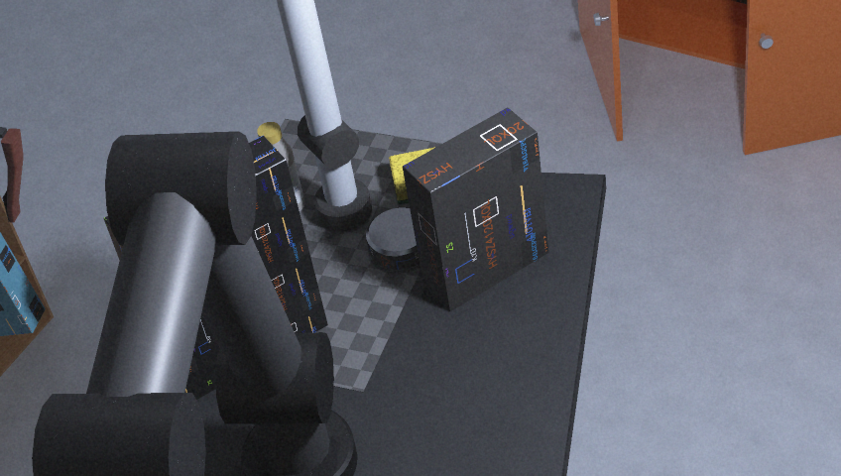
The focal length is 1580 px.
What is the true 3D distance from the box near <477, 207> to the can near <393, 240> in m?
~0.17 metres

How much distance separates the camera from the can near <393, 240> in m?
~2.01 metres

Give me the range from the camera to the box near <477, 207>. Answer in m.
~1.88 metres

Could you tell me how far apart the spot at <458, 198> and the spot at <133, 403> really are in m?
~0.71 metres

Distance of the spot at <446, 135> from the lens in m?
~3.54 metres

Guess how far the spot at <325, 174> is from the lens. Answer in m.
~2.03 metres

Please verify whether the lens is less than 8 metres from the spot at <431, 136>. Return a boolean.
true

